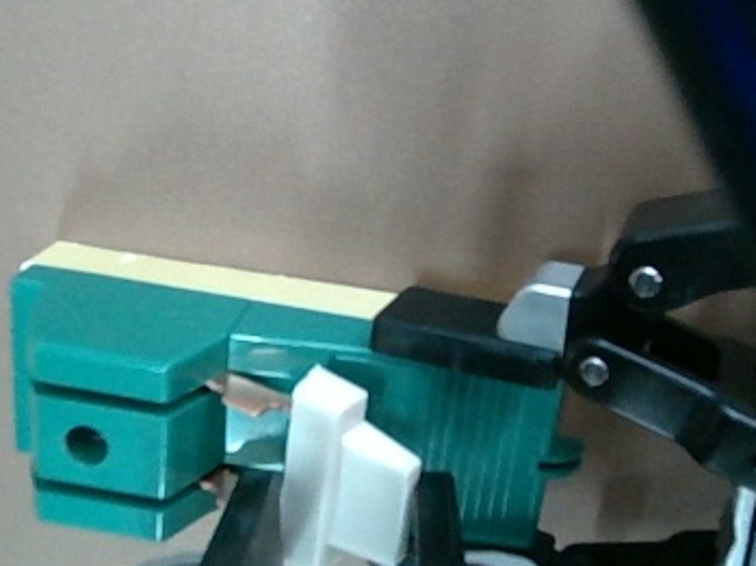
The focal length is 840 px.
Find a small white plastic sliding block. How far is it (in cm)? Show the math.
Position in the image: (347, 476)
Edges: (283, 468), (414, 485)
Size in pixels = √((414 − 283)² + (485 − 468)²) = 132 px
Actual size ≈ 2.5 cm
Depth = focal length × actual size ÷ size in pixels = 840 × 2.5 ÷ 132 = 15.9 cm
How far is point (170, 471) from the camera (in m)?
0.160
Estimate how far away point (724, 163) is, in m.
0.123
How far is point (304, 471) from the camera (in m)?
0.154
